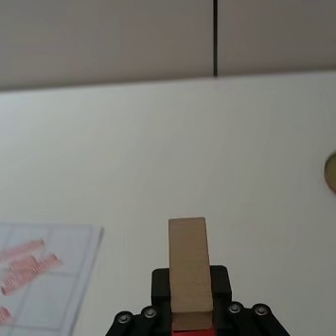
### Find the distance between the spot at x=197, y=279 and the stamp at x=190, y=264. Reply in plain English.
approx 0.7 cm

### quick check: the stamp at x=190, y=264 or the spot at x=160, y=246 closer to cam? Reply in plain English.
The stamp at x=190, y=264, it seems.

### The spot at x=102, y=323 is how far from the camera? Reply in plain English.
24.3 cm from the camera.

### So how far away from us is the spot at x=329, y=30 in this picture? Reply in plain English.
I'd say 37.3 cm.

